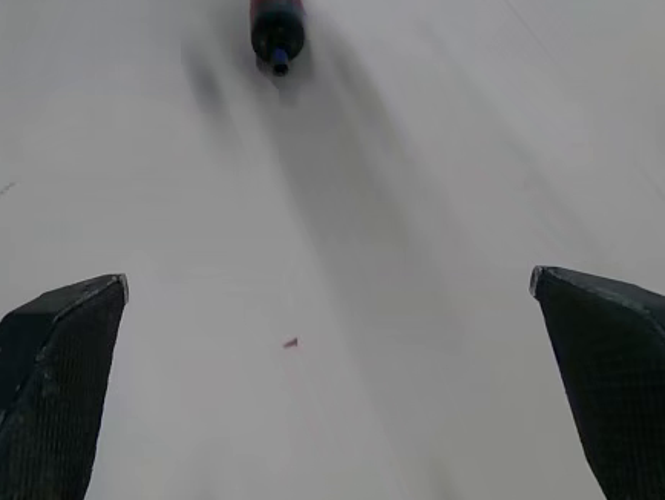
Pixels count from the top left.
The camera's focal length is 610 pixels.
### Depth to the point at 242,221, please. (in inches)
10.8 in

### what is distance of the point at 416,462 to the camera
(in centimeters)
21.6 cm

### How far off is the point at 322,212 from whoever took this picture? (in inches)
11.3 in

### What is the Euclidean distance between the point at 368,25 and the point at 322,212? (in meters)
0.177 m

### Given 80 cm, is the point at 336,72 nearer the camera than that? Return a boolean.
true

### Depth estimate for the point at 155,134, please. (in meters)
0.302 m

